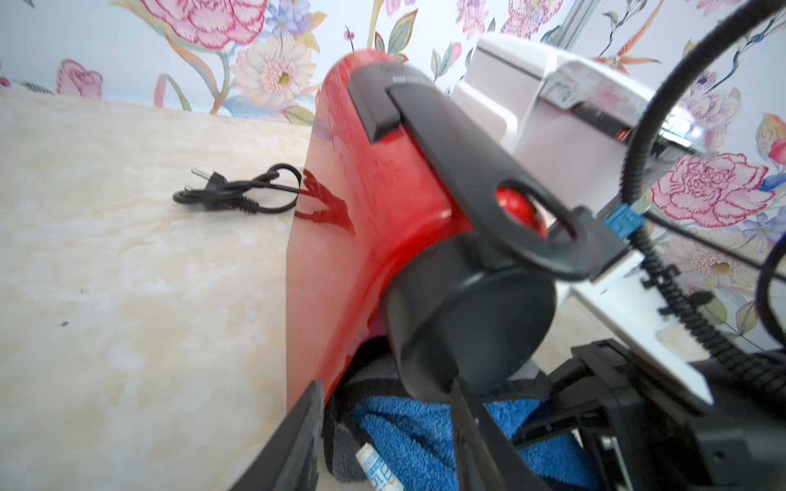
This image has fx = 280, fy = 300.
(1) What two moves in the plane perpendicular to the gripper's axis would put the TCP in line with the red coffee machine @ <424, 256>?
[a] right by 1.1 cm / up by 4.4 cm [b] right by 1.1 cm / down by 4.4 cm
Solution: a
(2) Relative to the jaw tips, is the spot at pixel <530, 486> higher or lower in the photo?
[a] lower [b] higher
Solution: a
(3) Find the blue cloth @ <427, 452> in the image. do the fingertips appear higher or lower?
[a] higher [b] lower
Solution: a
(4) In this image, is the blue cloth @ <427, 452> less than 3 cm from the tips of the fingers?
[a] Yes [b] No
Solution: b
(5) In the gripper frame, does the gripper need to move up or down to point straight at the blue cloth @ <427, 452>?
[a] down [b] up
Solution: a
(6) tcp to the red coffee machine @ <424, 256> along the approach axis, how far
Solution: 1.4 cm.
